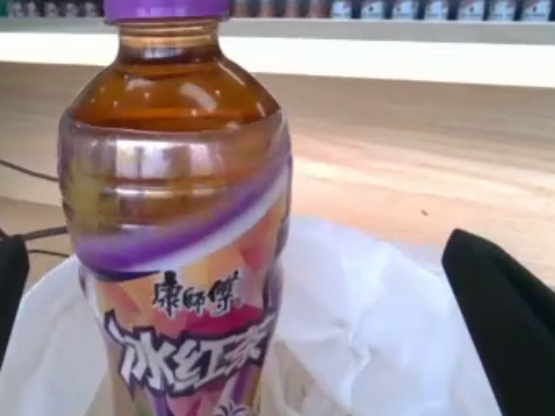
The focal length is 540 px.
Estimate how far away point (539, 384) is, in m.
0.088
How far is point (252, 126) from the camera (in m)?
0.127
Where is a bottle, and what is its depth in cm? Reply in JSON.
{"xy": [172, 154], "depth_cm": 12.5}
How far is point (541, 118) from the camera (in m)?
0.339
